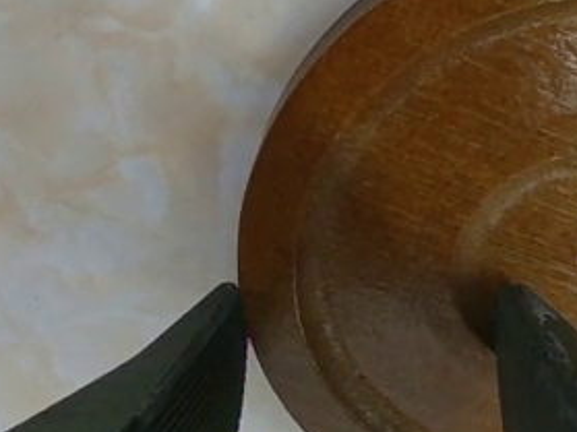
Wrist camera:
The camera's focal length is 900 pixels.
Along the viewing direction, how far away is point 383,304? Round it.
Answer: Roughly 15 cm.
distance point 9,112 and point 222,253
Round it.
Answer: It comes to 4 cm.
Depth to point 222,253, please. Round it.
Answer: It's roughly 15 cm from the lens.
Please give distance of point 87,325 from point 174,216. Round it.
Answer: 3 cm or so.
